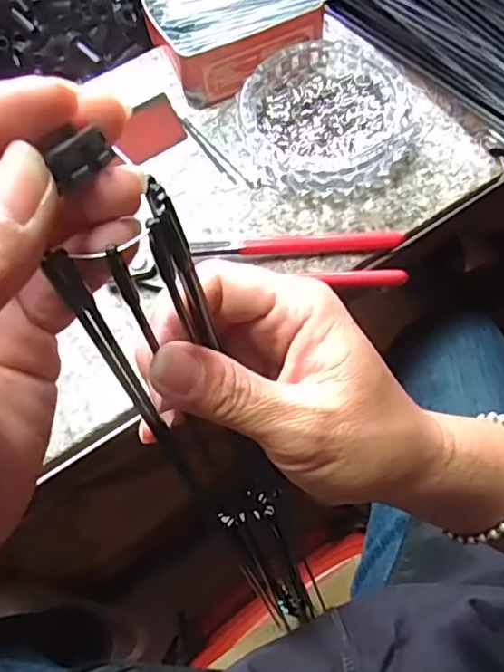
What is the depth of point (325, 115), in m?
0.410
